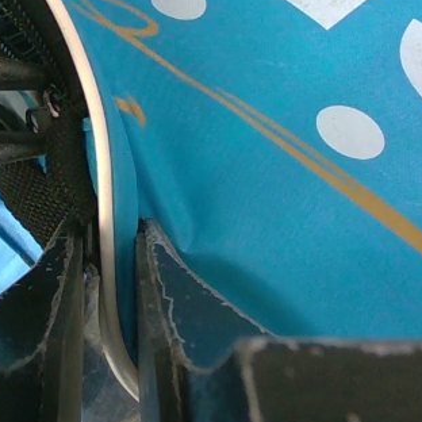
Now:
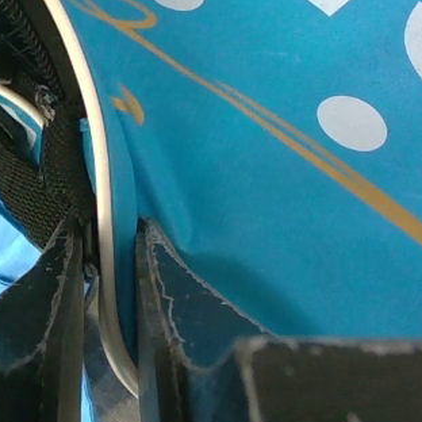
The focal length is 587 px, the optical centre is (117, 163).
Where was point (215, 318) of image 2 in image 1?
on the gripper
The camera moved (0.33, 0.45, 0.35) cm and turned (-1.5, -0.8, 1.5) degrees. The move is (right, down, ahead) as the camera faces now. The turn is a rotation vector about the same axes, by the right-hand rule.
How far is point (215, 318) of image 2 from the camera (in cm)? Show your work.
In image 1: it moves with the camera, so can't triangulate
Estimated depth ≈ 8.2 cm
